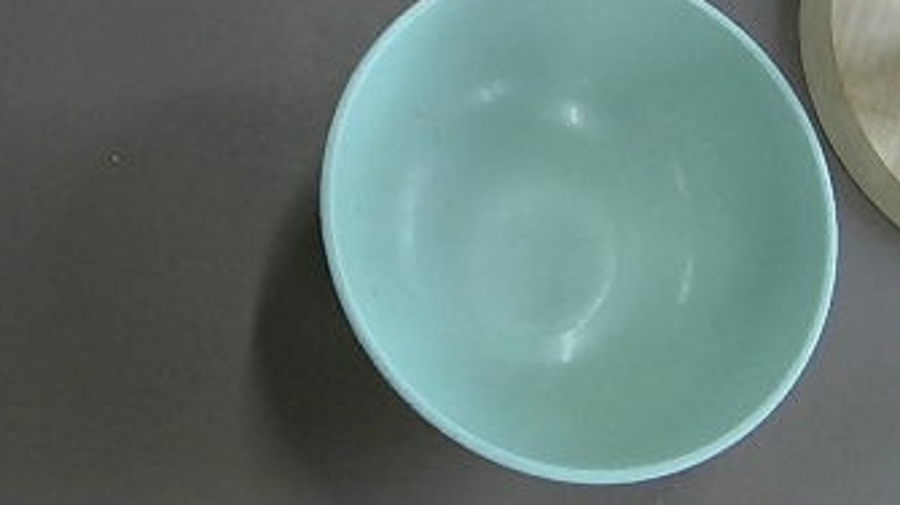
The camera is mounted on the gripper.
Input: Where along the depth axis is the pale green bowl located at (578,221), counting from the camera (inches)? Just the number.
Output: 14.0
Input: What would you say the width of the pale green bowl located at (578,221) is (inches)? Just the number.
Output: 5.3
